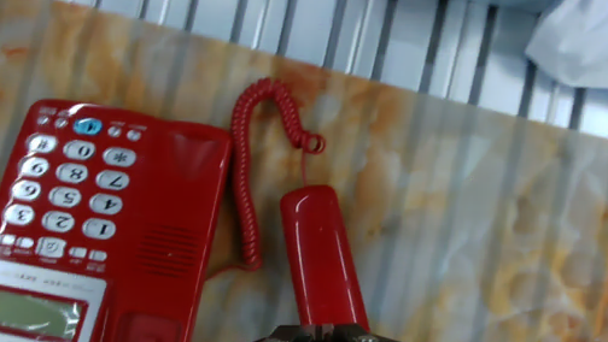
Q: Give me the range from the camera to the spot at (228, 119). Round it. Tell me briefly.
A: 44 centimeters or so.
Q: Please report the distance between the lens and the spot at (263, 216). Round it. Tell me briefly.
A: 43 centimeters or so.
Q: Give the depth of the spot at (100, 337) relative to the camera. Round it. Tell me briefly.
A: Looks like 38 centimeters.
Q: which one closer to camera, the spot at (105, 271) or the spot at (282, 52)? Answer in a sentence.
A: The spot at (105, 271) is the nearer one.
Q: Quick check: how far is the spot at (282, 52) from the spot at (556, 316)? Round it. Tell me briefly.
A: Looks like 30 centimeters.
